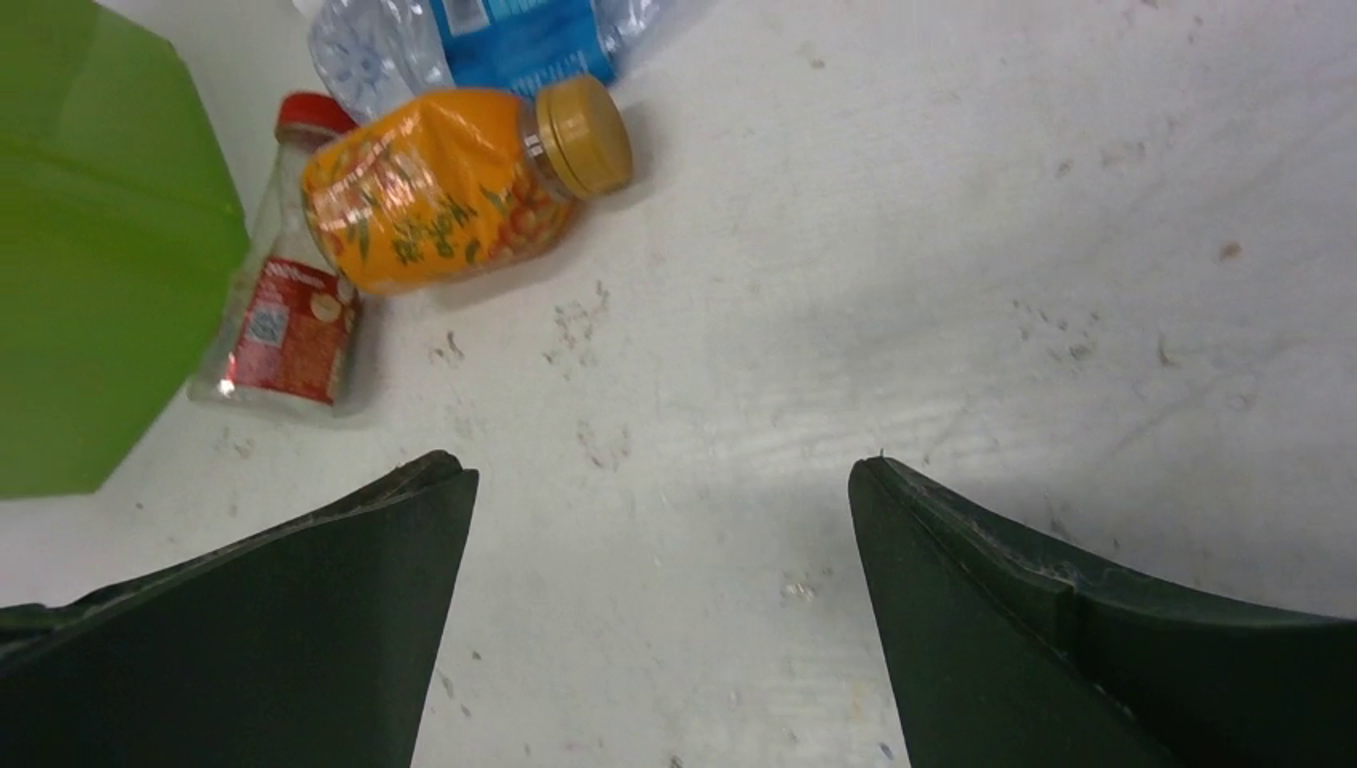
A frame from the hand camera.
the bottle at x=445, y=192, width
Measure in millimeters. Maybe 63 millimeters.
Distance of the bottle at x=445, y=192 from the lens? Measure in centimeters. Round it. The camera is 25 centimeters from the bottle at x=445, y=192.
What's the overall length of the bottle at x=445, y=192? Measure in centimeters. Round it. around 12 centimeters
